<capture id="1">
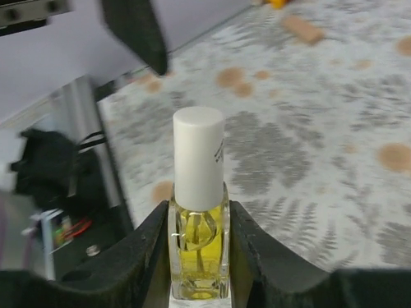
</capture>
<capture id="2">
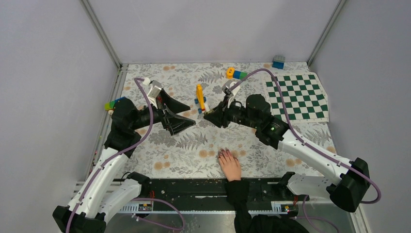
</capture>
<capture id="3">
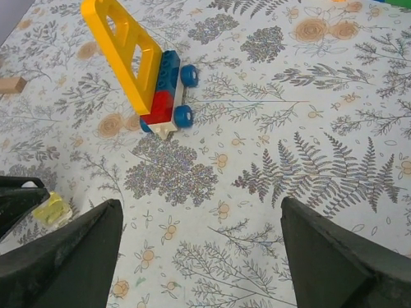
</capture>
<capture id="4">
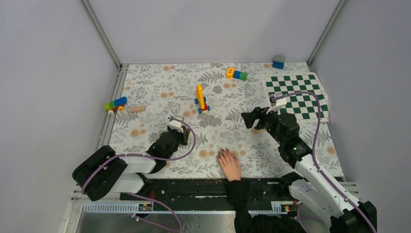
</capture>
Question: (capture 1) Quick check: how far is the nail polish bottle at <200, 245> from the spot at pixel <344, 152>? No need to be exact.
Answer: 0.38 m

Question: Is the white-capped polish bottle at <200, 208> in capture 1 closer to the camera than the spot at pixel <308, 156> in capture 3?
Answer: Yes

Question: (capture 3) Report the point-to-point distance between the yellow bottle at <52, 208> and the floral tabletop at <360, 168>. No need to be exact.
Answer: 0.33 m

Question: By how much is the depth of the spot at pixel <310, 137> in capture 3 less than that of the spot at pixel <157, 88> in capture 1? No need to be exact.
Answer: 0.26 m

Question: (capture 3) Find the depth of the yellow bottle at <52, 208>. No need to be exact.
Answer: 0.40 m

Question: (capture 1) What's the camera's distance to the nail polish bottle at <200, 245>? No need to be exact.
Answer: 0.12 m

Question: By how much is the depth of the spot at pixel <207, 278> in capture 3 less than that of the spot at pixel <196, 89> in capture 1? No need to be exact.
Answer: 0.26 m

